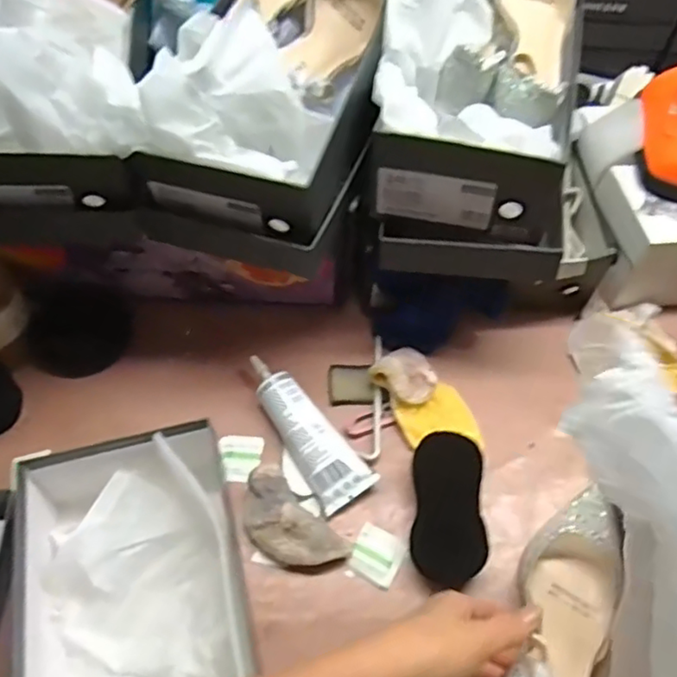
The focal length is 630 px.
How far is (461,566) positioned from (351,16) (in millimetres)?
506

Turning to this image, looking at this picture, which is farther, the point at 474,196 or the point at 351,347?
the point at 351,347

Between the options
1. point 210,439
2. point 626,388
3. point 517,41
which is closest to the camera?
point 626,388

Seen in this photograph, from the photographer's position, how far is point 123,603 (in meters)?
0.497

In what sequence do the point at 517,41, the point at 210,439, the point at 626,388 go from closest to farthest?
1. the point at 626,388
2. the point at 210,439
3. the point at 517,41

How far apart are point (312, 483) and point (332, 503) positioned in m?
0.026

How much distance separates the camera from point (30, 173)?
508 mm

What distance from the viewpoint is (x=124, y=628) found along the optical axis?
492 millimetres

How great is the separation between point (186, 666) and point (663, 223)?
593 mm

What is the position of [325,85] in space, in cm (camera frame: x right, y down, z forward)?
(-1.2, -22.2, 54.7)

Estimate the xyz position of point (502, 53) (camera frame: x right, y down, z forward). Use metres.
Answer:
(0.158, -0.275, 0.603)

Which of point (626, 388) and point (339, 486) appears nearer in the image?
point (626, 388)

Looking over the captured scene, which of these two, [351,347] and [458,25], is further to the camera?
[351,347]

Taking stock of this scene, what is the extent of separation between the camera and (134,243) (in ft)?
2.036

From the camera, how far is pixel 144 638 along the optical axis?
0.479 m

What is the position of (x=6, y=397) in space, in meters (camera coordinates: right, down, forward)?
(-0.335, 0.060, 0.631)

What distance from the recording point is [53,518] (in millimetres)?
546

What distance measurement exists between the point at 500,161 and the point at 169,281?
358mm

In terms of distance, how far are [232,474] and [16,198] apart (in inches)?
12.15

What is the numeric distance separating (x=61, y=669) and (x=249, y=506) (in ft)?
0.612

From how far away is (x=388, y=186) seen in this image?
54.9cm

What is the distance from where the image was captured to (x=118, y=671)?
0.468m

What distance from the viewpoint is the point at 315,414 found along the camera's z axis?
0.593 m
